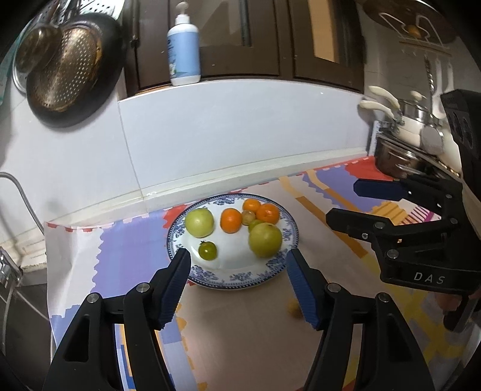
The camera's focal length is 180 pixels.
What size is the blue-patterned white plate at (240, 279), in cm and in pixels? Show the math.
Physical size ≈ 21.2 cm
Opposite edges: (166, 249), (298, 234)
Apparent size = sqrt((298 - 166)^2 + (249 - 234)^2) = 133 px
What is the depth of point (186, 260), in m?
0.106
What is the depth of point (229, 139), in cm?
36.2
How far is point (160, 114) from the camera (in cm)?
28.4
